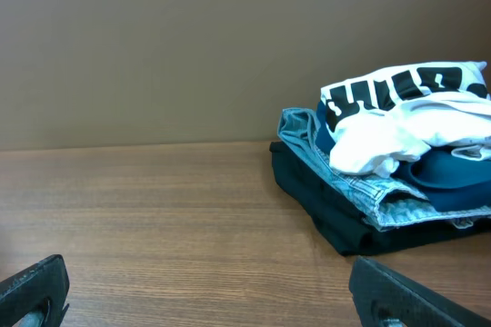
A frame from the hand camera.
L/R of the dark cloth @ (464,184) w.r.t. gripper	right
